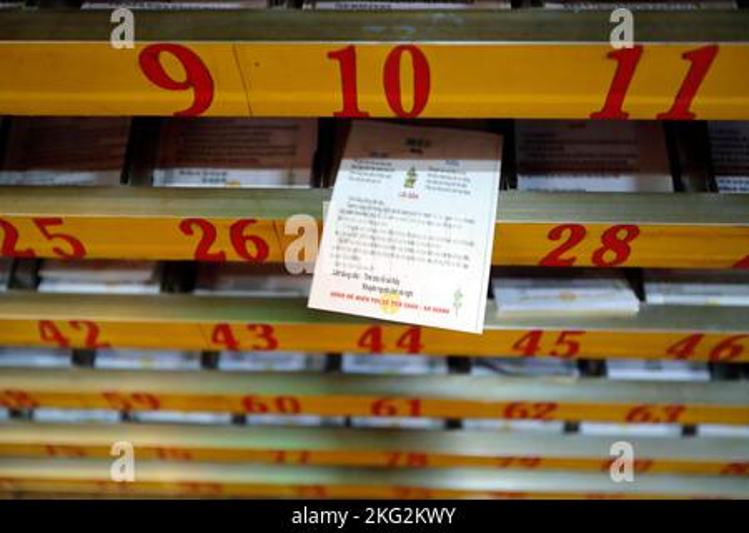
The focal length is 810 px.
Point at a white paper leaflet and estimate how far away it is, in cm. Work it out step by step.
Position in the image: (411, 227)
Opposite edges: (383, 318), (440, 129)
Apparent size = √((440 − 383)² + (318 − 129)²) = 197 px
Real size ≈ 13.4 cm
Depth = focal length × real size / apparent size = 810 × 13.4 / 197 = 55.1 cm
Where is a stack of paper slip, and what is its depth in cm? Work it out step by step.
Position in the image: (237, 152)
Opposite edges: (158, 155), (315, 149)
Apparent size = √((315 − 158)² + (155 − 149)²) = 157 px
Real size ≈ 11.6 cm
Depth = focal length × real size / apparent size = 810 × 11.6 / 157 = 59.8 cm
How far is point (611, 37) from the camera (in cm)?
45.1
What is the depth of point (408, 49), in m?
0.459
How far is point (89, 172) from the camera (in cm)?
59.3
